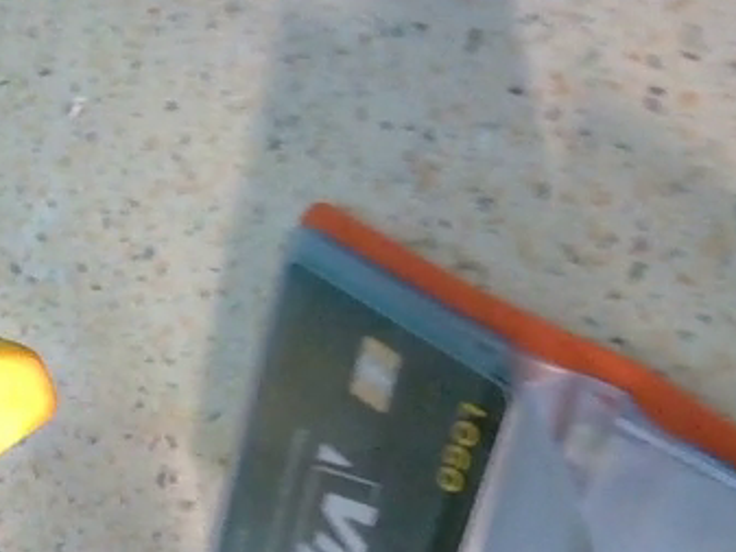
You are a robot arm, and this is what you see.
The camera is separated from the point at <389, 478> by 143 millimetres.
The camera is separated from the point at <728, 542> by 107 millimetres.
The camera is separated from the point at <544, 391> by 124 millimetres.
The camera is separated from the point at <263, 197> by 182 millimetres.
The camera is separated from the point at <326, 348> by 153 millimetres.
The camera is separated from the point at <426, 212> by 151 millimetres.
